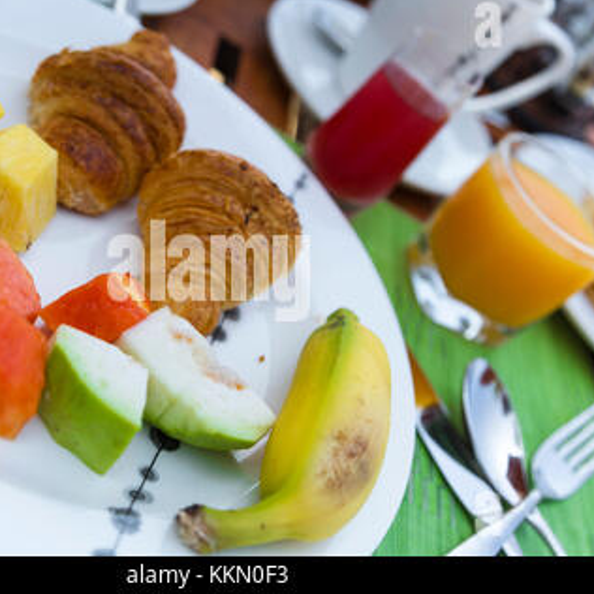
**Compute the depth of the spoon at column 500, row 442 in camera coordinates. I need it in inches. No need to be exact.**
18

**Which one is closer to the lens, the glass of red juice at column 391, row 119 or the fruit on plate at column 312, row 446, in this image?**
fruit on plate

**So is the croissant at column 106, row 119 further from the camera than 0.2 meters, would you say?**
Yes.

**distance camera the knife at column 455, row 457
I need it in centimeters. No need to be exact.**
44

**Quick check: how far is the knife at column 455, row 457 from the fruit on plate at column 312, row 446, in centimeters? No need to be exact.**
13

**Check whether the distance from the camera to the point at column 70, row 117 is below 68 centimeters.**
Yes.

